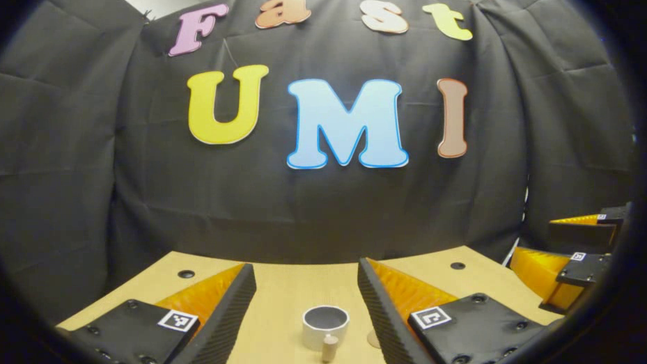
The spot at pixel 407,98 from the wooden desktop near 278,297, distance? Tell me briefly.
Roughly 744 mm in a straight line.
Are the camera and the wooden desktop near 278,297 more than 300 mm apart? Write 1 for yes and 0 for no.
1
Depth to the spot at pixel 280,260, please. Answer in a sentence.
That's 681 mm.
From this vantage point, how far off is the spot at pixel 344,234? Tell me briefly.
Close to 681 mm.
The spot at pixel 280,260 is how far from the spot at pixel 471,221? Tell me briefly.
Best guess: 701 mm.
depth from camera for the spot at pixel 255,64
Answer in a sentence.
I'd estimate 559 mm.
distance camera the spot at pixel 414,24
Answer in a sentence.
It's 563 mm away.
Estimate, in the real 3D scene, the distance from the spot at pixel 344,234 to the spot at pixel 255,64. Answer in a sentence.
I get 655 mm.
